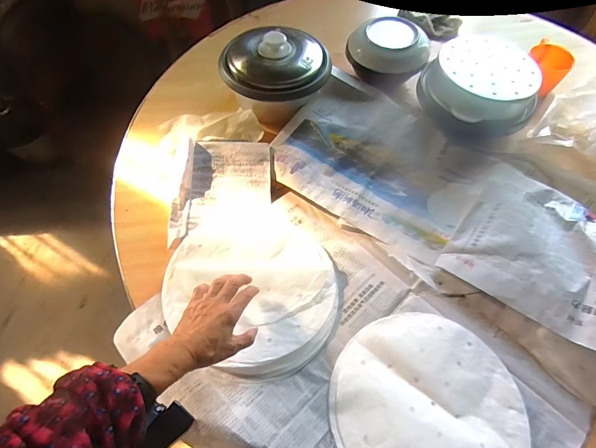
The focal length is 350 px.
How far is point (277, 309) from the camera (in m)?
0.54
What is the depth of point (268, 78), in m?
0.64
